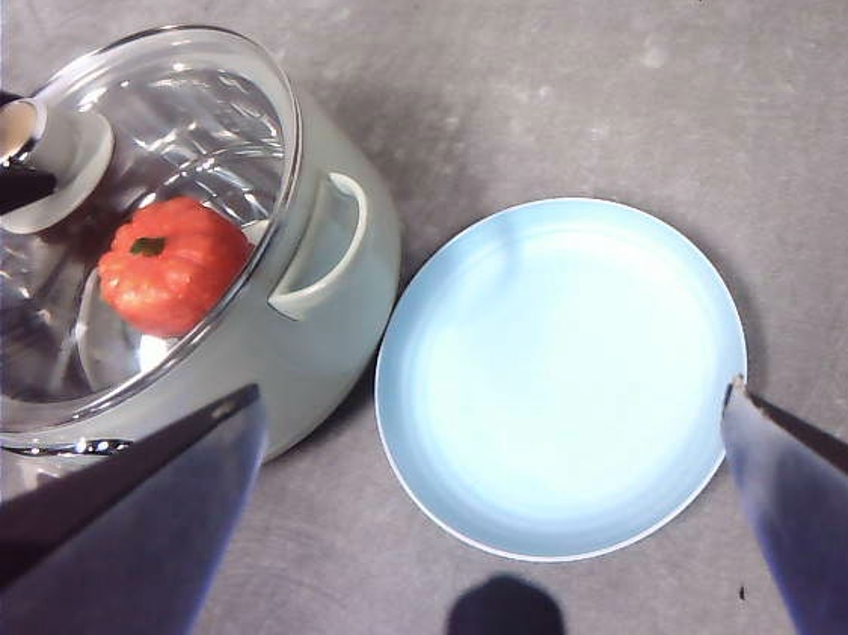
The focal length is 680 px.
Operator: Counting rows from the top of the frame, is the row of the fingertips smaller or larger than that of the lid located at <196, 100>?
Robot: Larger.
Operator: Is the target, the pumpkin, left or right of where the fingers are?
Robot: Left.
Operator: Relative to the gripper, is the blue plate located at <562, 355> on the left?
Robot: No.
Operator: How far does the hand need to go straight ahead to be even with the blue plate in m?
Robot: Approximately 0.226m.
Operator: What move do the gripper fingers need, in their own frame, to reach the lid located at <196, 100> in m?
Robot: 0.179m to the left; 0.019m up; 0.308m forward.
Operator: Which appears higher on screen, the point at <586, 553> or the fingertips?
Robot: The fingertips.
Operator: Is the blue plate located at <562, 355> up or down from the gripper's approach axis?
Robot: Down.
